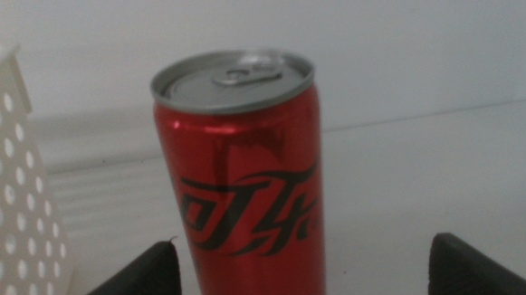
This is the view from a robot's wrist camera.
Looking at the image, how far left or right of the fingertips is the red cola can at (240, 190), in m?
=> Left by 0.020 metres.
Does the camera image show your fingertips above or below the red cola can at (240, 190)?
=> Below.
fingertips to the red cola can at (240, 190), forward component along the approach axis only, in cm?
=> 1.7 centimetres.
